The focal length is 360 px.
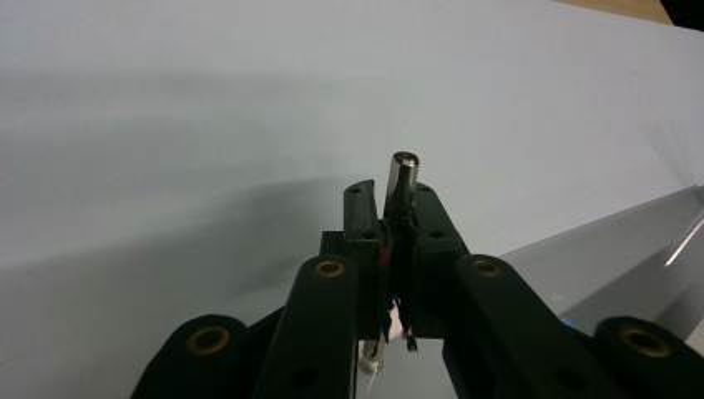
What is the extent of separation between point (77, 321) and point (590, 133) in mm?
273

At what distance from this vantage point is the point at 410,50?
0.592 feet

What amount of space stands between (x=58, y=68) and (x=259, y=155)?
6.3 centimetres

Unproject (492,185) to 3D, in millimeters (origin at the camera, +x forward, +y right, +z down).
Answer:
(173, 67, -7)

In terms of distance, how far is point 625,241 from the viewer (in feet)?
0.678

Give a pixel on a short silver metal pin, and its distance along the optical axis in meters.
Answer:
[402,185], 0.083 meters

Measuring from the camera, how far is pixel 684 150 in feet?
0.941

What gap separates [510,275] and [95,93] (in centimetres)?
12.5

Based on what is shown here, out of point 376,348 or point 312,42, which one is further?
point 312,42

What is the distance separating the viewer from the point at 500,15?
0.757 ft

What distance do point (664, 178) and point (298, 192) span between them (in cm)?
27.4

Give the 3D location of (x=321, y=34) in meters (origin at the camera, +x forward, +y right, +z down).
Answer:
(0.158, -0.014, -0.073)

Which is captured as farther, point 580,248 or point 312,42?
point 580,248

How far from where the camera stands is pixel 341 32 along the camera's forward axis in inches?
6.43

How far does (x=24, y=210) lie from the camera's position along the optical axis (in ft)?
0.304

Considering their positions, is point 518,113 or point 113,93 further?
point 518,113

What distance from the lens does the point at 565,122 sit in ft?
0.727

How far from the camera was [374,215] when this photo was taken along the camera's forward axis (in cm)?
8.7
